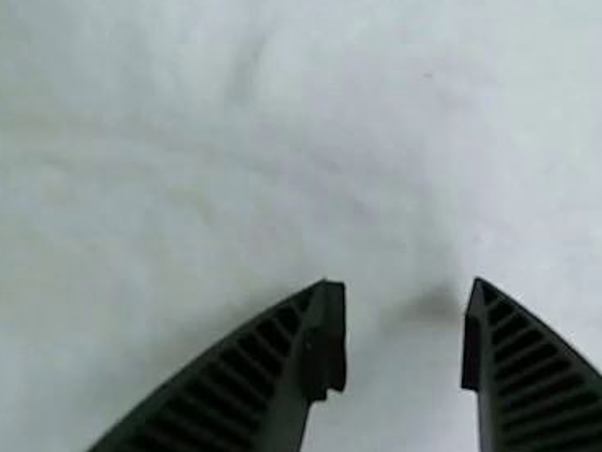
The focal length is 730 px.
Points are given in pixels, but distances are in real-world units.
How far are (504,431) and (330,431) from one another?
2.06 inches

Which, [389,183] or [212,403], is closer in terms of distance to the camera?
[212,403]

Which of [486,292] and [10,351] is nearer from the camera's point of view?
[486,292]

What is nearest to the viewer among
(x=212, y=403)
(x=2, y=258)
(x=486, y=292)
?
(x=212, y=403)

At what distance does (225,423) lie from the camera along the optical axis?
0.315 ft

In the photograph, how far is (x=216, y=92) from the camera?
0.439 ft

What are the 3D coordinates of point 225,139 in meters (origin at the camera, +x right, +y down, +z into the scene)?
(-0.013, -0.016, 0.134)

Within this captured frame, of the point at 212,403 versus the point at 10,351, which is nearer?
the point at 212,403

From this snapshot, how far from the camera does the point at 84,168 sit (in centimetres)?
13.8

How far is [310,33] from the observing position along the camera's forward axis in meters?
0.13

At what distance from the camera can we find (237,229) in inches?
5.34

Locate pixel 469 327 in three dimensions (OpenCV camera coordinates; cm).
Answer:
(2.7, 1.6, 11.7)

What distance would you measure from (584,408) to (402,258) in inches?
1.89

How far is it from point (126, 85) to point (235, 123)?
0.02 m

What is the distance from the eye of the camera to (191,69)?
0.13 meters

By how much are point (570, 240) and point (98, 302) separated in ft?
0.28

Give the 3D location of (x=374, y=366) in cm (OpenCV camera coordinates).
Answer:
(1.3, 2.6, 13.4)

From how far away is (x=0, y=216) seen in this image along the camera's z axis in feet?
0.46

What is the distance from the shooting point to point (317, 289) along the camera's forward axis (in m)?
0.12

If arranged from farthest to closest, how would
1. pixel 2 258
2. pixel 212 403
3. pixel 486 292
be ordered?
pixel 2 258 > pixel 486 292 > pixel 212 403

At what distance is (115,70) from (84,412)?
6.3 cm

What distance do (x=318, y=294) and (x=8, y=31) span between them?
7.4cm

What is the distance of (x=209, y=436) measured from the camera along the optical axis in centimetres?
9.3
